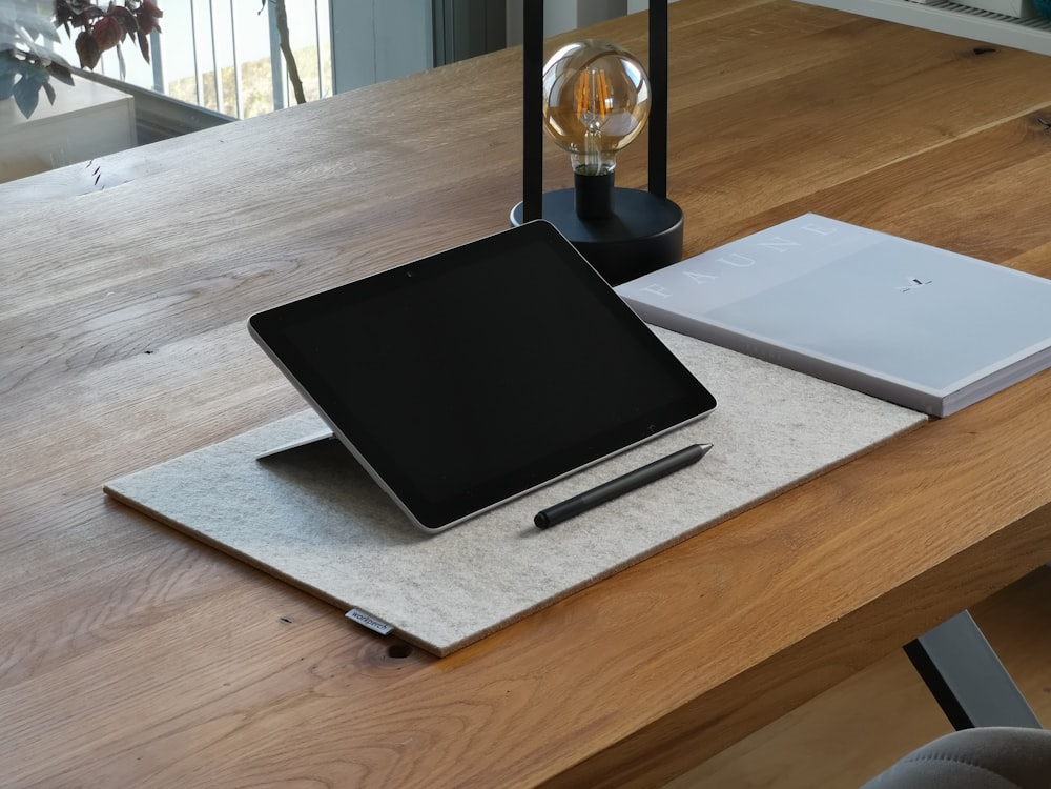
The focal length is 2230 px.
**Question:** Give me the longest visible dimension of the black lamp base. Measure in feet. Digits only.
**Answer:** 0.4

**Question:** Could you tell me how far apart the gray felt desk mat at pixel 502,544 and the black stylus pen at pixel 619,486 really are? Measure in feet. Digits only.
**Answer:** 0.3

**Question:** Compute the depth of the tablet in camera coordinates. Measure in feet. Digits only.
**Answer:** 4.6

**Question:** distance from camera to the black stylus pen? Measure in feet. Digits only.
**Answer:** 4.5

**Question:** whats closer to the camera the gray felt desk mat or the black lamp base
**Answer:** gray felt desk mat

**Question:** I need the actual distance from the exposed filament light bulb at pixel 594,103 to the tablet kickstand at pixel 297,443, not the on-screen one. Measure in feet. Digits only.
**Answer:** 1.3

